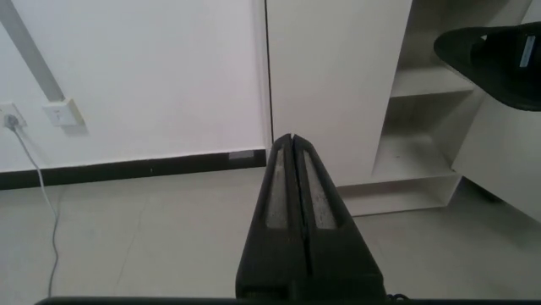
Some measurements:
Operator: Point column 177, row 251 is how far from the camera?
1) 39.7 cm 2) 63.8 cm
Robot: 2)
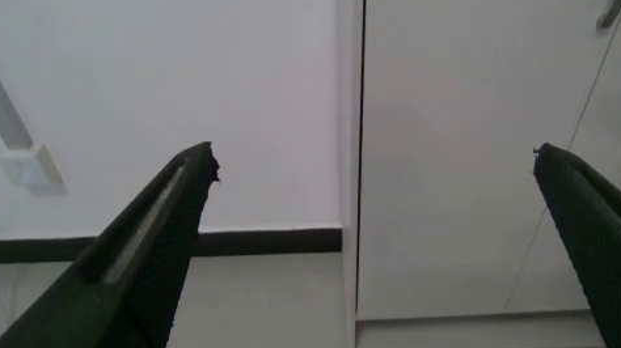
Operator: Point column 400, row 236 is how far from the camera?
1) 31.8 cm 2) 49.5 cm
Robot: 2)
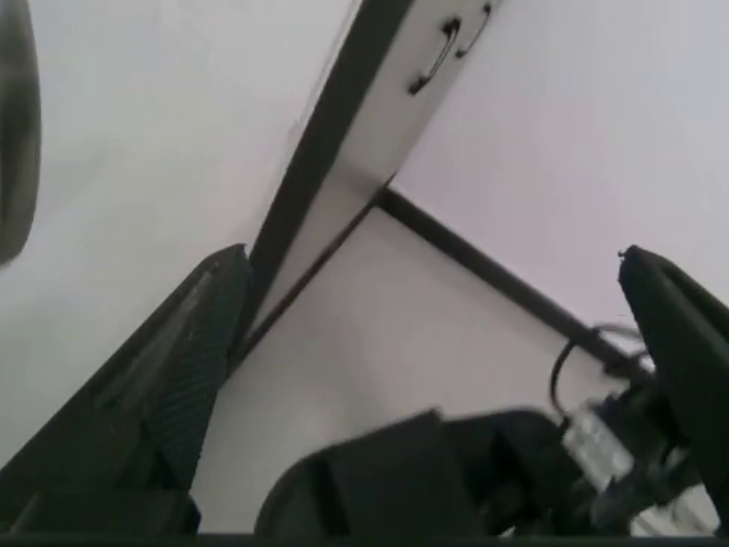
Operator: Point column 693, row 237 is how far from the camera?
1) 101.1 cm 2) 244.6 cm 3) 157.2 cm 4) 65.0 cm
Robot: 1)
